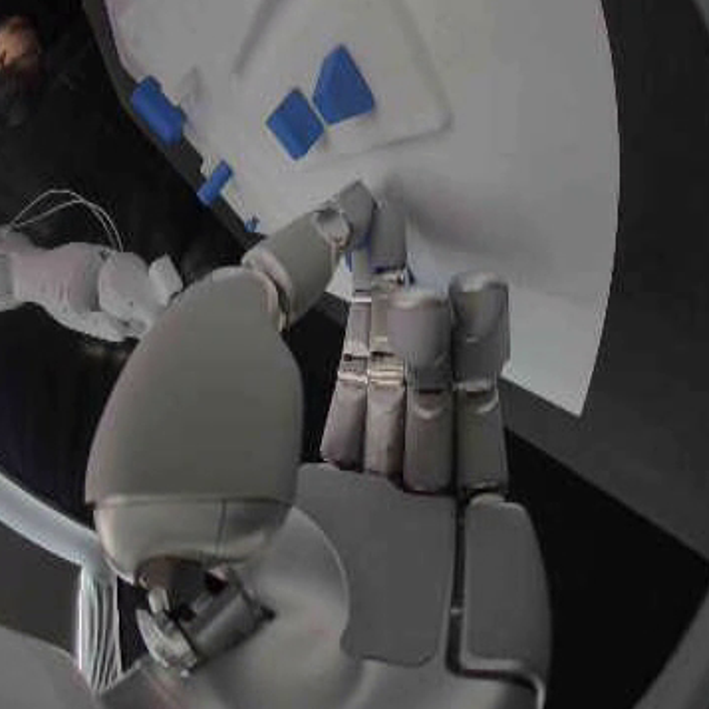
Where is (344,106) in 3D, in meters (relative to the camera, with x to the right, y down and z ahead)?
(-0.001, -0.064, 0.073)

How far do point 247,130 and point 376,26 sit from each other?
13.8cm

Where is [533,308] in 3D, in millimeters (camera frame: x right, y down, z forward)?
(91, -16, 121)

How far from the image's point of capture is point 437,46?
58 millimetres

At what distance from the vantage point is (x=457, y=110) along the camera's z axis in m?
0.072

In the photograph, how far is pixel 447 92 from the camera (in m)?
0.069

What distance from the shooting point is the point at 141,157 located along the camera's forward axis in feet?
1.433

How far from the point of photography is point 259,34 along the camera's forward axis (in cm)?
8.1

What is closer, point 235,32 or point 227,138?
point 235,32

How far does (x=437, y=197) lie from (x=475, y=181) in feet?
0.072

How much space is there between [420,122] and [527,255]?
6.4 cm

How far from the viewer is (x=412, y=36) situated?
0.192 feet

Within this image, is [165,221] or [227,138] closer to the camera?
[227,138]

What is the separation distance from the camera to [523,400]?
0.229 metres

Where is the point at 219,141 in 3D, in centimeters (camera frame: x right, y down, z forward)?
(-11.7, -15.0, 18.7)

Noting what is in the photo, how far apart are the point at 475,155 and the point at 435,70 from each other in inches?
1.13

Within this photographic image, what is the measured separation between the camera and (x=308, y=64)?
79 mm

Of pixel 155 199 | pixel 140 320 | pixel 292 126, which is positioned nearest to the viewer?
pixel 292 126

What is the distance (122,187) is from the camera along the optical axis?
43.1 centimetres

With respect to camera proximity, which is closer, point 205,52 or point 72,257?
point 205,52

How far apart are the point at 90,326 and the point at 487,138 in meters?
0.508

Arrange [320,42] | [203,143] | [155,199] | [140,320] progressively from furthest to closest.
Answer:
[155,199] → [140,320] → [203,143] → [320,42]

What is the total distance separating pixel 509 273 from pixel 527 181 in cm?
4.6
